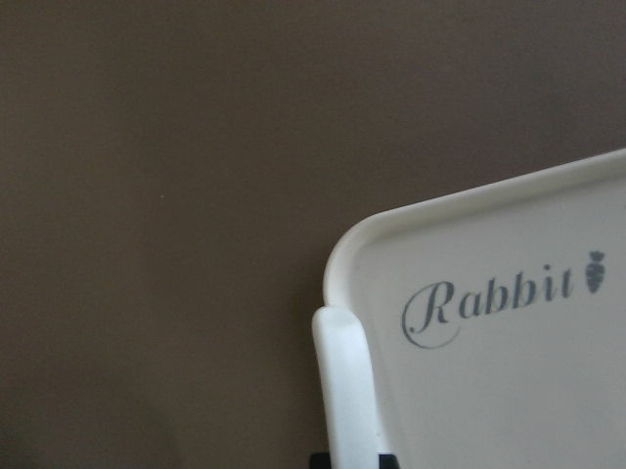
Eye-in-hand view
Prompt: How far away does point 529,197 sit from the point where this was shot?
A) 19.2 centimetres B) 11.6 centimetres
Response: A

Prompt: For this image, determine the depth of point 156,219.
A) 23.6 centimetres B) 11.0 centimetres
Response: A

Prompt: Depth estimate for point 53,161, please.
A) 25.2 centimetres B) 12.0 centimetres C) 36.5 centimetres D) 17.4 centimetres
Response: A

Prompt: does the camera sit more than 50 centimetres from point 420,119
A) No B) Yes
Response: A

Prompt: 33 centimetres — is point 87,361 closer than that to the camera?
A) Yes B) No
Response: A

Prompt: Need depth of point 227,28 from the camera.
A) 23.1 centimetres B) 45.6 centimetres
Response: A

